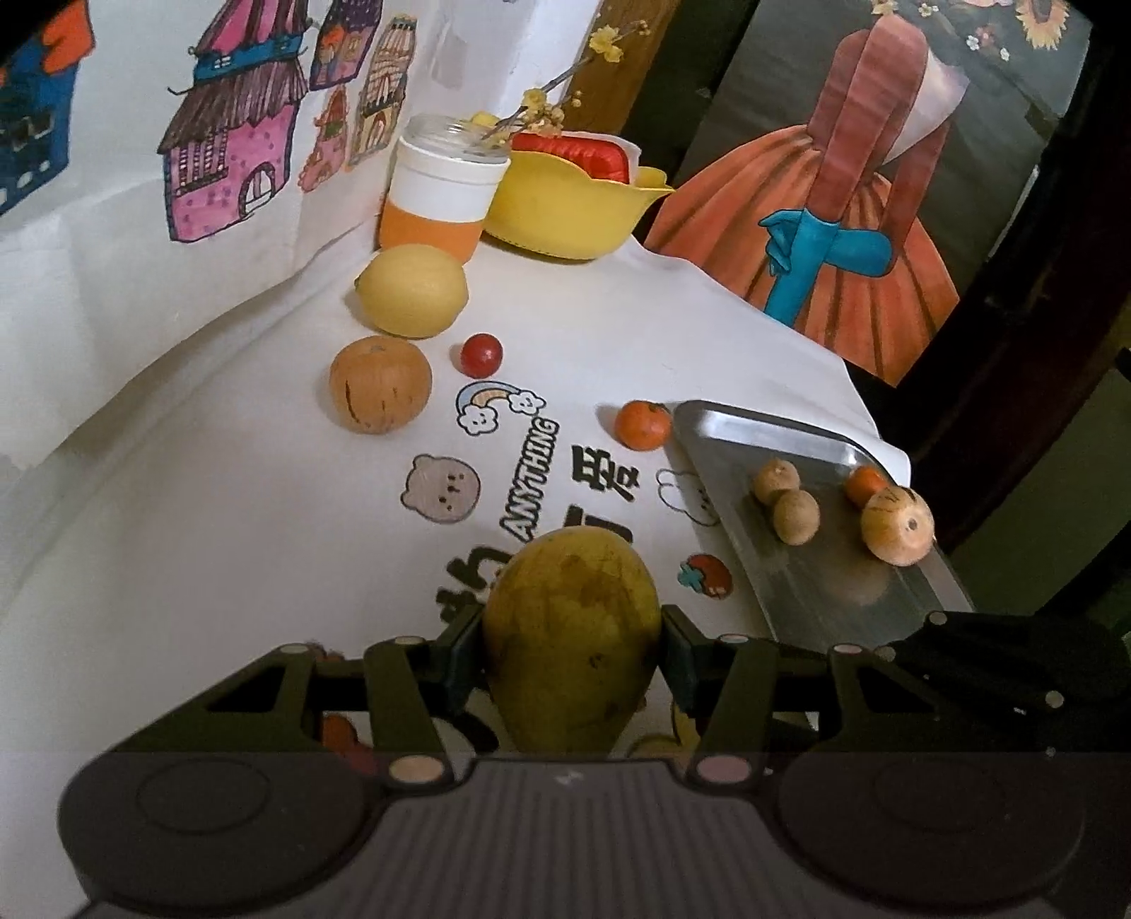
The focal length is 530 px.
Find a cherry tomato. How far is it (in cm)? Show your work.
Pixel: (481, 355)
Endpoints: (474, 377), (488, 334)
Size in the image = sqrt((488 - 474)**2 + (377 - 334)**2) = 45 px
Physical size ~ 2.5 cm
Depth = focal length * physical size / size in the image = 530 * 2.5 / 45 = 29.4 cm
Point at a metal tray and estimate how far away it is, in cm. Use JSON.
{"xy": [822, 592], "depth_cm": 26.1}
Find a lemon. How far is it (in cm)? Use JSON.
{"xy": [414, 288], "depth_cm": 25.8}
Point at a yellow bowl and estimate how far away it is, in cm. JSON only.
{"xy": [548, 206], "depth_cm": 38.4}
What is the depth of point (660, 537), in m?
0.249
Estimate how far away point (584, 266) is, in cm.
47.1
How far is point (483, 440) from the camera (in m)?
0.253
